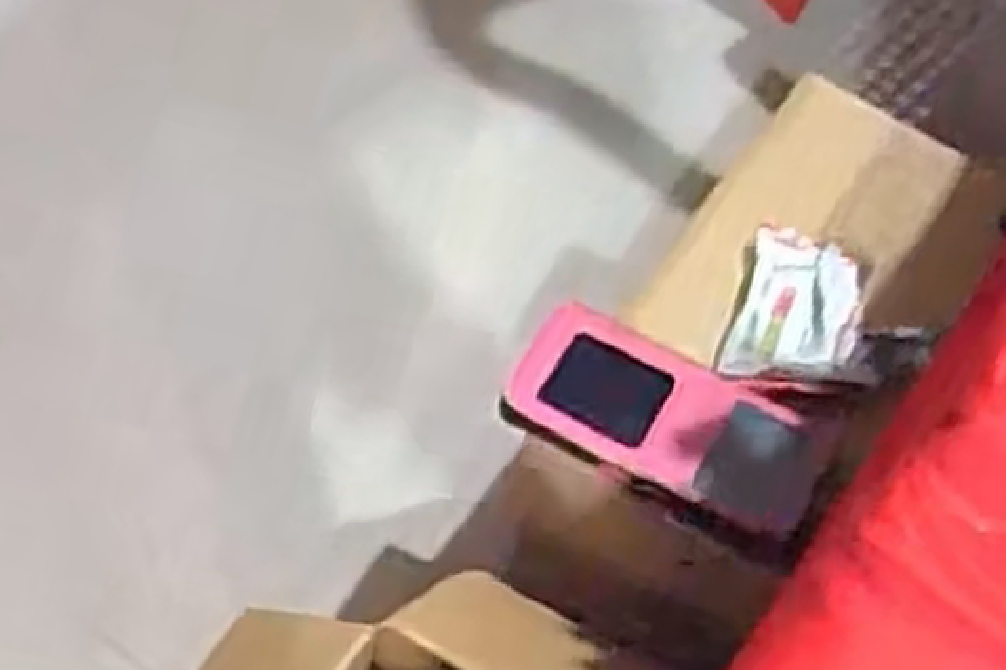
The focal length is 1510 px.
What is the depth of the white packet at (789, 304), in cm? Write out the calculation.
Edges: (789, 229), (789, 380)
Actual size ≈ 8.4 cm
Size in pixels = 380 - 229 = 151 px
Depth = focal length * actual size / size in pixels = 1510 * 8.4 / 151 = 84.0 cm
